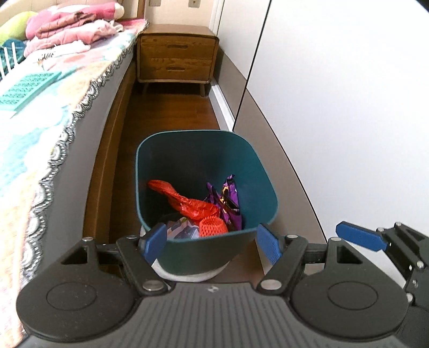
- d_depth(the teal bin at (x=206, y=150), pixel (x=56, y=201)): 0.171 m.
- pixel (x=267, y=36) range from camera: 0.588 m.
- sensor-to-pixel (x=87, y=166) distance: 0.456 m.
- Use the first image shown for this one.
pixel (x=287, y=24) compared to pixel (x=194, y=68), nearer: Pixel (x=287, y=24).
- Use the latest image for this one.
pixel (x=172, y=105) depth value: 1.271 m.
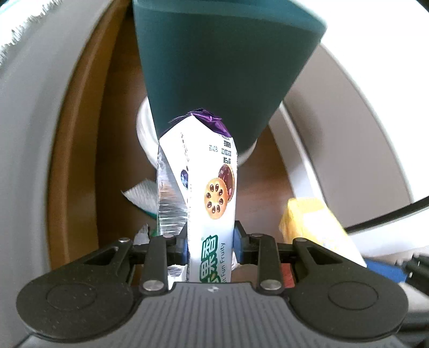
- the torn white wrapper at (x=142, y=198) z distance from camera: 0.509 m.
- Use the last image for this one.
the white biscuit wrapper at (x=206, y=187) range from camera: 0.115 m.
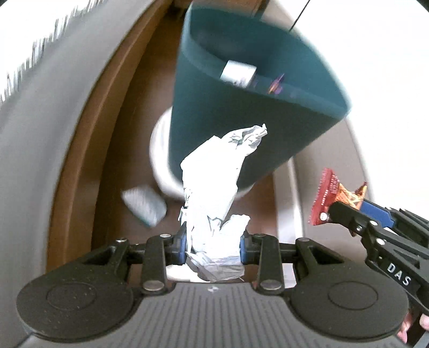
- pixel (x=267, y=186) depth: 0.687 m.
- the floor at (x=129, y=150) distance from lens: 0.593 m.
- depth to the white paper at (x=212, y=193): 0.127 m.
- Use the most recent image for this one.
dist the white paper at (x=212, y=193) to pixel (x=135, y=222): 0.465 m.
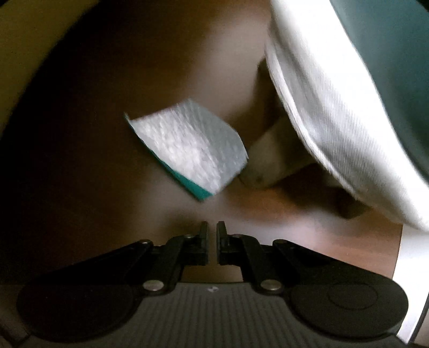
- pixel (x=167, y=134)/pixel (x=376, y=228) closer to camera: Pixel (x=167, y=134).
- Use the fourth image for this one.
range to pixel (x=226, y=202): 0.218 m.
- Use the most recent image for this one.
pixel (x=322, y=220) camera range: 0.239 m.
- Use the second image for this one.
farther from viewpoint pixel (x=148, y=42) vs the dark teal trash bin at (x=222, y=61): The dark teal trash bin at (x=222, y=61).
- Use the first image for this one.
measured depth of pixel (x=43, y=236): 0.222 m.
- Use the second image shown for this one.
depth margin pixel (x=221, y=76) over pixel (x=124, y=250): 0.114 m.
